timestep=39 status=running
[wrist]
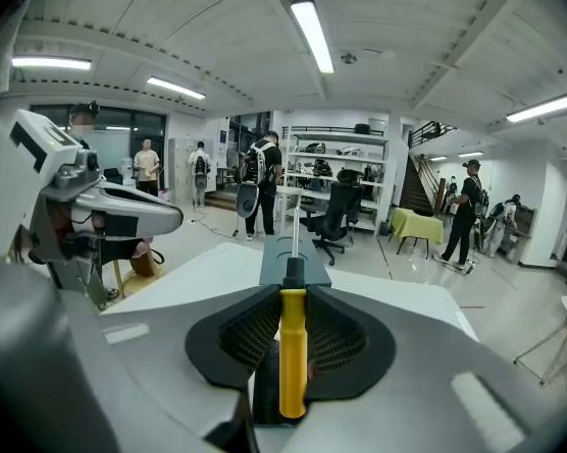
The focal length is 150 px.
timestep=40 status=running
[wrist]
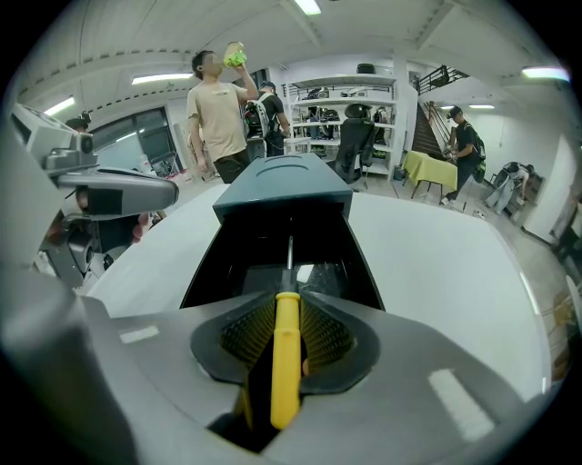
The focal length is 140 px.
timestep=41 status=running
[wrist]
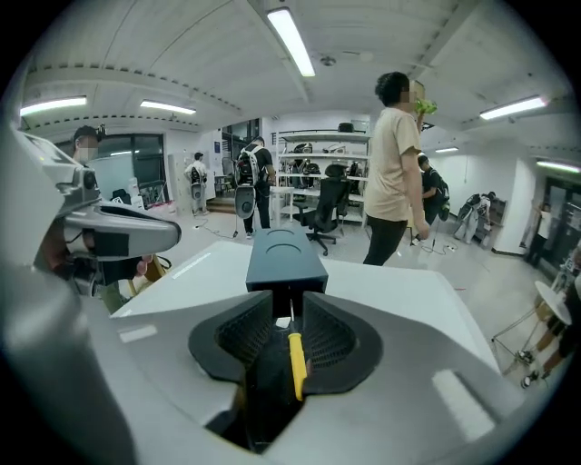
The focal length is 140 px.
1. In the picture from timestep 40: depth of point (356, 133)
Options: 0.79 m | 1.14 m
1.14 m
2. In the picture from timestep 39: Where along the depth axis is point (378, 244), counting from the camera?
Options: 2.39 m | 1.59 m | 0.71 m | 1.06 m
2.39 m
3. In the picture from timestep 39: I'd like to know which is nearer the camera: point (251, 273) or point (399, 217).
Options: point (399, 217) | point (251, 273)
point (251, 273)
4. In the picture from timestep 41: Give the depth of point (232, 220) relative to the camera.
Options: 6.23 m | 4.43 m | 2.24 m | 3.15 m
3.15 m
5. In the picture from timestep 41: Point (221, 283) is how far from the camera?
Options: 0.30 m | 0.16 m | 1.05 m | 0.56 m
0.30 m
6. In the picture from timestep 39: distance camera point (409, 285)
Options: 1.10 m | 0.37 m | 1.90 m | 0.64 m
0.37 m
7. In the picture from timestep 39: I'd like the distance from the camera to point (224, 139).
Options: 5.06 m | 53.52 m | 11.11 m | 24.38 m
5.06 m
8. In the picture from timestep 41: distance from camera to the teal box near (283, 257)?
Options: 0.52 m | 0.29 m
0.29 m
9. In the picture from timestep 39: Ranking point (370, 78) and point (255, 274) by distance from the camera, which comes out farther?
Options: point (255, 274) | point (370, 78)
point (370, 78)
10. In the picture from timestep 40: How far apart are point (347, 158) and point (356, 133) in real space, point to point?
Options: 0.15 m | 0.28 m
0.28 m
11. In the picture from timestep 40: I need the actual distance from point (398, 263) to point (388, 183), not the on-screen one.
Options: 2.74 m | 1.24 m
2.74 m
